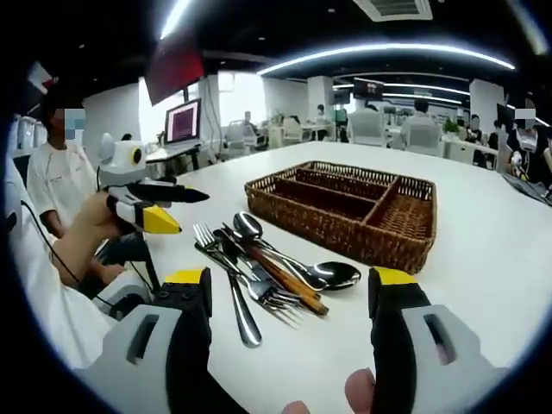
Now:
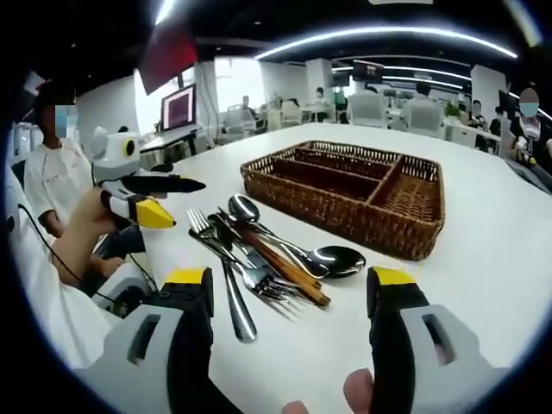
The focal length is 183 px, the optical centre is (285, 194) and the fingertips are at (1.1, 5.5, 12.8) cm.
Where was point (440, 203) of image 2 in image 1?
[432, 222]
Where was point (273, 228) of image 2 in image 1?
[275, 244]
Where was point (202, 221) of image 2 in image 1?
[207, 235]
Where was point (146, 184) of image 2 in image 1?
[151, 192]
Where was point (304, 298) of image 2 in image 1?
[304, 308]
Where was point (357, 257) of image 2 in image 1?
[353, 271]
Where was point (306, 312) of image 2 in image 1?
[307, 321]
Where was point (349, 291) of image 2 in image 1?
[346, 302]
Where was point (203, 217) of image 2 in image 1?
[208, 232]
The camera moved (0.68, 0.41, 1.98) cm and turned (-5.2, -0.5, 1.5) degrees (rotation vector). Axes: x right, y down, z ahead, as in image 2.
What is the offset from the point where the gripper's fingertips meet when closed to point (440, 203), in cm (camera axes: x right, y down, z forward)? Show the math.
Match in image 1: (432, 222)
Lens distortion: too large to triangulate
Estimated depth ≈ 17.7 cm
Right of the camera ≈ 20.5 cm
Down from the camera ≈ 1.3 cm
Offset = (right, down, depth) - fingertips = (20.5, 1.3, 17.7) - (1.1, 5.5, 12.8) = (19.4, -4.2, 4.9) cm
Would the fingertips close on that exact spot? no
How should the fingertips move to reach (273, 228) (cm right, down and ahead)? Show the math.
Match in image 1: (275, 244)
Lens distortion: small
Corrected for the turn = (275, 244) rotated by (5.2, 0.5, -1.5) degrees = (278, 227)
Shift in x = 278 - 273 = 5 px, too small to triangulate
Estimated depth ≈ 26.4 cm
Right of the camera = (x - centre x) × depth / focal length = (273 - 285) × 26.4 / 183 = -1.7 cm
Down from the camera = (y - centre y) × depth / focal length = (228 - 194) × 26.4 / 183 = 4.9 cm
Offset = (right, down, depth) - fingertips = (-1.7, 4.9, 26.4) - (1.1, 5.5, 12.8) = (-2.8, -0.6, 13.6) cm
Would the fingertips close on that exact spot? no
